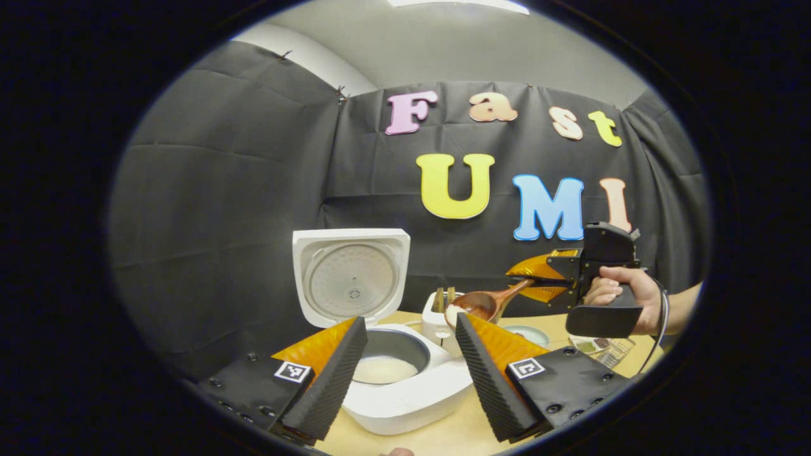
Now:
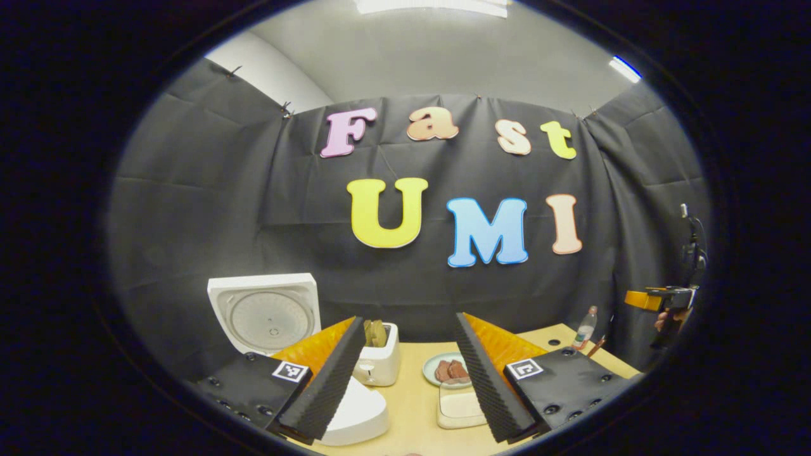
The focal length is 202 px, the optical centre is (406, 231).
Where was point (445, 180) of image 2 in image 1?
[508, 158]
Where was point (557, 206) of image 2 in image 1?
[610, 189]
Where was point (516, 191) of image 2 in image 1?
[573, 172]
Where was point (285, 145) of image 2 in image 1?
[346, 124]
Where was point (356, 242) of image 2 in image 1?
[425, 213]
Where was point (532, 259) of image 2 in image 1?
[589, 237]
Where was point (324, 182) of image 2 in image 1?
[391, 157]
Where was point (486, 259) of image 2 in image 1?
[549, 234]
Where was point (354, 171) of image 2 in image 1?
[421, 147]
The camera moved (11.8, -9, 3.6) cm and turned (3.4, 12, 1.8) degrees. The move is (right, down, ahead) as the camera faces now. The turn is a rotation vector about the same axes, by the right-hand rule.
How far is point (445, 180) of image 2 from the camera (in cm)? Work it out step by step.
Same point in image 1: (508, 158)
Lens distortion: too large to triangulate
Depth ≈ 85.8 cm
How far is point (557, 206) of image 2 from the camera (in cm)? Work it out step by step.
Same point in image 1: (610, 189)
Lens distortion: too large to triangulate
Depth ≈ 73.3 cm
